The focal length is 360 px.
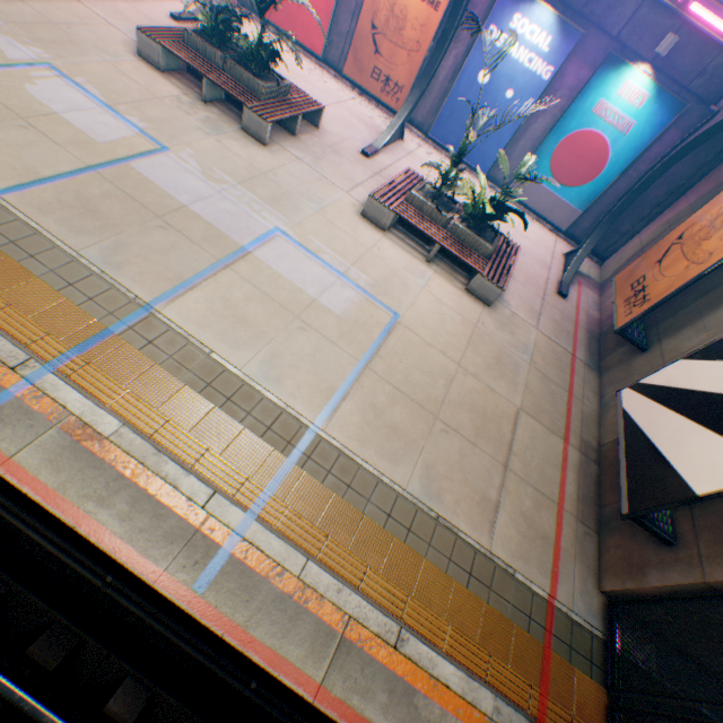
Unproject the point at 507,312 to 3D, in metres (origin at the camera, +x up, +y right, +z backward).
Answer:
(1.25, 3.72, -9.20)

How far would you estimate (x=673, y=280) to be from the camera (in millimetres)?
7453

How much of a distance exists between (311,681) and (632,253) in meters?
14.2

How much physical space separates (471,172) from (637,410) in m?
10.9

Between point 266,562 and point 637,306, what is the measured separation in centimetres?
890

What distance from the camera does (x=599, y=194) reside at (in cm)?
1222

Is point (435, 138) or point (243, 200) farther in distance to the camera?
point (435, 138)

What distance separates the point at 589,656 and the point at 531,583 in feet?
3.68

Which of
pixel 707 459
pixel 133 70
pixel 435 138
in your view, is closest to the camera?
pixel 707 459

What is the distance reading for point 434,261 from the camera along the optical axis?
9.17 m

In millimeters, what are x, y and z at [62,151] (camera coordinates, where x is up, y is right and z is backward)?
(3684, -5253, -6355)

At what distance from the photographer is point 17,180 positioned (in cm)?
567

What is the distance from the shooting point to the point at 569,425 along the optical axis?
7.66 m

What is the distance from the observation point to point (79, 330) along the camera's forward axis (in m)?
4.78

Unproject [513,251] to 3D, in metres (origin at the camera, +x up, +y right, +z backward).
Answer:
(3.01, 4.15, -9.88)

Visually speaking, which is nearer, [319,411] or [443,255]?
[319,411]

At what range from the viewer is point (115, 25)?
9.49 meters

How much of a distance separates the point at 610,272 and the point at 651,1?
23.2ft

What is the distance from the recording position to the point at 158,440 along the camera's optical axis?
14.5 feet

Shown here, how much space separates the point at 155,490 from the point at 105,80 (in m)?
9.21

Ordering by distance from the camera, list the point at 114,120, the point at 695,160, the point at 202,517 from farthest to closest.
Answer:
the point at 695,160 > the point at 114,120 > the point at 202,517

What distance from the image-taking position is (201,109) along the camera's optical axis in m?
8.88
